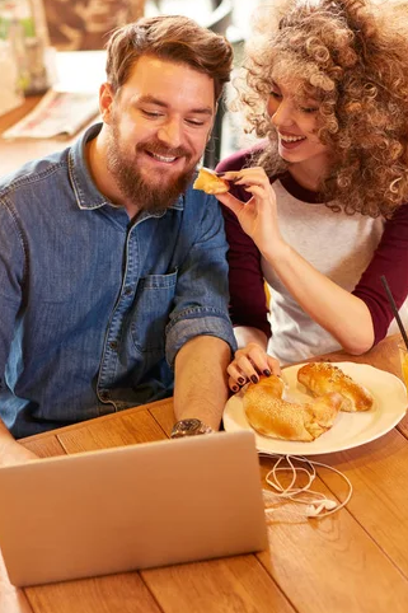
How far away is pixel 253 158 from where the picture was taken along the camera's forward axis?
2.25 meters

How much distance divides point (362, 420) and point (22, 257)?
2.12 ft

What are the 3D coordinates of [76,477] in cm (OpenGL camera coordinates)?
(-16, -21, -137)

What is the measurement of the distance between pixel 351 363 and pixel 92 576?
25.3 inches

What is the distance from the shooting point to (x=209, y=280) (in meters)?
2.03

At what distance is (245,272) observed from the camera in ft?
7.05

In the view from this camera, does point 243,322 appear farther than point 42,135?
No

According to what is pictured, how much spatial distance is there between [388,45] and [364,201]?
29cm

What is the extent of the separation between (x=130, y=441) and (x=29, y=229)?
1.36 feet

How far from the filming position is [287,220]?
7.31 feet

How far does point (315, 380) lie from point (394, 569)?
41cm

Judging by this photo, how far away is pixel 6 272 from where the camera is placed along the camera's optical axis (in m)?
1.87

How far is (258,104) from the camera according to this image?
2207 millimetres

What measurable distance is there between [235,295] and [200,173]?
0.28 metres

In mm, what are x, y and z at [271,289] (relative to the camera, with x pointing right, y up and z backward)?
(147, 38, -2404)

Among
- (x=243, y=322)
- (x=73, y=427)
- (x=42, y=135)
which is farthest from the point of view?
(x=42, y=135)

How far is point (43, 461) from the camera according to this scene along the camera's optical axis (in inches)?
53.4

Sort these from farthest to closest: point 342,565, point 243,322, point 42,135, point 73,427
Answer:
point 42,135
point 243,322
point 73,427
point 342,565

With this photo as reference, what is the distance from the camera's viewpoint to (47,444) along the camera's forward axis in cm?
178

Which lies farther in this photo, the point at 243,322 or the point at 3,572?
the point at 243,322

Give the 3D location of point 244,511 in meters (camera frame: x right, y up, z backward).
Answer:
(0.05, -0.27, -1.44)

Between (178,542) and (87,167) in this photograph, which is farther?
(87,167)

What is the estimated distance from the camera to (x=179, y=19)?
1.89 m
